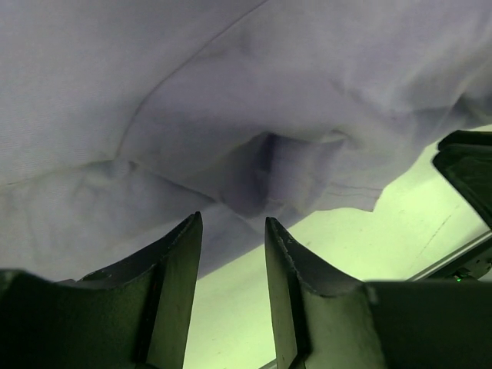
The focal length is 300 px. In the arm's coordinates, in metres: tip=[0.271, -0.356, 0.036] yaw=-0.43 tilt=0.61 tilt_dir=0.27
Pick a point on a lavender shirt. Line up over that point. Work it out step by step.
Lavender shirt: pixel (291, 93)
Where the gripper would land: (219, 205)
Gap right in the picture ≈ 0.034 m
Gap up in the picture ≈ 0.058 m
Picture right, in the arm's axes = (cos(yaw), sin(yaw)) = (cos(-0.43), sin(-0.43)) = (0.909, -0.417)
Picture up, in the arm's axes = (-sin(yaw), cos(yaw)) = (0.417, 0.909)
Move = gap right × picture right + gap up × picture up = 0.034 × (0.909, -0.417) + 0.058 × (0.417, 0.909) = (0.055, 0.039) m
Goal = tip + move = (0.271, -0.356) + (0.055, 0.039) = (0.326, -0.317) m
Distance to move = √(0.055² + 0.039²) = 0.067 m
Lined up before moving (within 0.02 m)? 0.067 ≥ 0.02, so no
